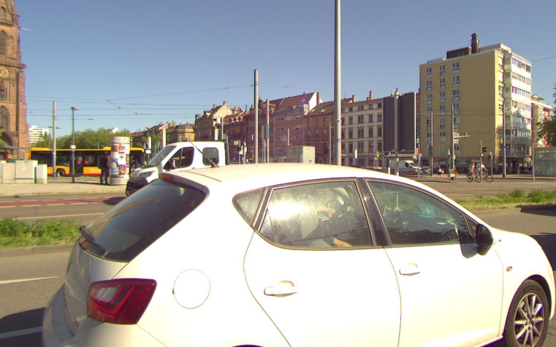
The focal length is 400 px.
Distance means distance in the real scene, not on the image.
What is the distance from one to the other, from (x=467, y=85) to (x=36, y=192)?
78.9m

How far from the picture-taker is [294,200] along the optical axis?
3097mm

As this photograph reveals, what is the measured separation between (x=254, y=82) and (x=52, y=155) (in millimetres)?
24001

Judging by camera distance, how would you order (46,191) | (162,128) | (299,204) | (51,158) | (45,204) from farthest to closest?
(51,158)
(162,128)
(46,191)
(45,204)
(299,204)

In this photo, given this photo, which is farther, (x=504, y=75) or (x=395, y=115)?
(x=504, y=75)

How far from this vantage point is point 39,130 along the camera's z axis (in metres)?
72.3

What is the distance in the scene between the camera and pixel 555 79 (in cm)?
7375

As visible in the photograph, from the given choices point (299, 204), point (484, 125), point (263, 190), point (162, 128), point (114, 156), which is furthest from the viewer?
point (484, 125)

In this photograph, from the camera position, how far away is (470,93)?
76.9 m

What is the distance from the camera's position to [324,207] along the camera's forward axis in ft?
12.0

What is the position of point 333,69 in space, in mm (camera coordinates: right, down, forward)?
(1469, -2632, 10304)

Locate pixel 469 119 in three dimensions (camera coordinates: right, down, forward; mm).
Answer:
(37965, -10229, 77237)

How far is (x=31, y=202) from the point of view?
13.3m

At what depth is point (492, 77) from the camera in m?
73.9

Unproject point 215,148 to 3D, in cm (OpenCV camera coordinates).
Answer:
(-226, -87, 1442)

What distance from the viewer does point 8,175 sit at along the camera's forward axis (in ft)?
82.3

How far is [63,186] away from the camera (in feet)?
66.8

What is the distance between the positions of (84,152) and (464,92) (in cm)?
6906

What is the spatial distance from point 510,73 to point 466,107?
10549 millimetres

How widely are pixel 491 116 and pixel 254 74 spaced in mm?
64785

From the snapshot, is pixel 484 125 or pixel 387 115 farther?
pixel 484 125

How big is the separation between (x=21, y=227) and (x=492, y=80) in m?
82.4

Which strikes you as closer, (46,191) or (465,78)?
(46,191)
